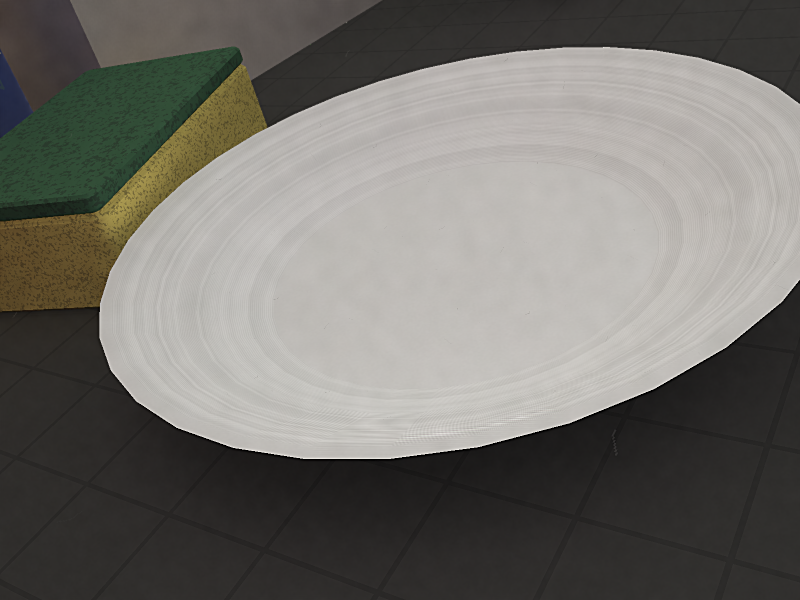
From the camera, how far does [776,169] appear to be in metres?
0.205

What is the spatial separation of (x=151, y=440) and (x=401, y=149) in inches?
5.03

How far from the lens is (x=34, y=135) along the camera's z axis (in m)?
0.293

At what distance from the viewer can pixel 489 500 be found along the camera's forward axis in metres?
0.170

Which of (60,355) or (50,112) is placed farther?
(50,112)

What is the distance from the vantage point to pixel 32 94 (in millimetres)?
407

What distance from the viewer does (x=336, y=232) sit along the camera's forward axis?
0.262m

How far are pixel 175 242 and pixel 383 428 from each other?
110 millimetres

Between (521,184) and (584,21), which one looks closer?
(521,184)

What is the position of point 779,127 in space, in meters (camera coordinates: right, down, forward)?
(0.094, -0.043, 0.214)

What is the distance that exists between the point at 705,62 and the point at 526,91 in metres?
0.057

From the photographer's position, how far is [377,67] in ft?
1.252

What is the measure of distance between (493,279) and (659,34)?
0.167m

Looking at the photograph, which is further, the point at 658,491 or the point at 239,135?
the point at 239,135

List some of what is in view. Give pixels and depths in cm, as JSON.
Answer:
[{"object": "plate", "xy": [462, 254], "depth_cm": 23.6}]

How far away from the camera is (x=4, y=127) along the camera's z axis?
1.057ft

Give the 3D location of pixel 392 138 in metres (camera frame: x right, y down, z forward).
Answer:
(-0.002, -0.054, 0.288)

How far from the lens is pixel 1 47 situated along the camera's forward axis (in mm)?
399
